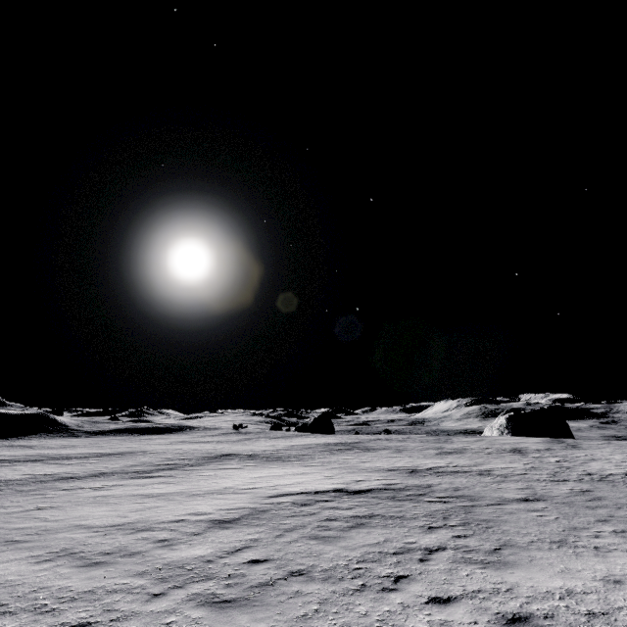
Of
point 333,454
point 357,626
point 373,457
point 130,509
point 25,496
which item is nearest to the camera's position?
point 357,626

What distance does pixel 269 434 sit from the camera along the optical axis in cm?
6919

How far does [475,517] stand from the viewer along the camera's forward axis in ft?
36.0

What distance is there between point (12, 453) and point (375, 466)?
4564 cm

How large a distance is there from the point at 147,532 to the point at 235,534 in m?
2.87

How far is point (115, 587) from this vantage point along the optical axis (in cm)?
628

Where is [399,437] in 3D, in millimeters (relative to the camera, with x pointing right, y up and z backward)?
(15330, -22162, -56062)

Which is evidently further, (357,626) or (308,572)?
(308,572)

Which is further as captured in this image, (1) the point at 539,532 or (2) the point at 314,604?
(1) the point at 539,532

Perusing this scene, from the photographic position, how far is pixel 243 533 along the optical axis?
955cm

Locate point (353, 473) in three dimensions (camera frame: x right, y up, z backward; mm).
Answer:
(2721, -10985, -21500)

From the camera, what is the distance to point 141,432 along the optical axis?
74.4 metres

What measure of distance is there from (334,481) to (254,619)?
14.5m

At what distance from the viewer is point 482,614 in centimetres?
521

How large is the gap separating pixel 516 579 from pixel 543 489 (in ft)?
40.2

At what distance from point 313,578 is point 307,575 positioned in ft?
0.69

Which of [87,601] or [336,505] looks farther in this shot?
[336,505]

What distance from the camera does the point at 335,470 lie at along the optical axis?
910 inches

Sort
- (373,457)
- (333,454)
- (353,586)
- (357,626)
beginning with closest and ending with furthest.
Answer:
(357,626), (353,586), (373,457), (333,454)

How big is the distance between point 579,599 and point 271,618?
5.54 m

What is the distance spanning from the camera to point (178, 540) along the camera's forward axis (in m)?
9.05

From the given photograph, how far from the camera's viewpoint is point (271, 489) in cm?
1662

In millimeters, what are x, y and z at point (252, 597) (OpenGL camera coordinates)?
(-1143, -5294, -5852)
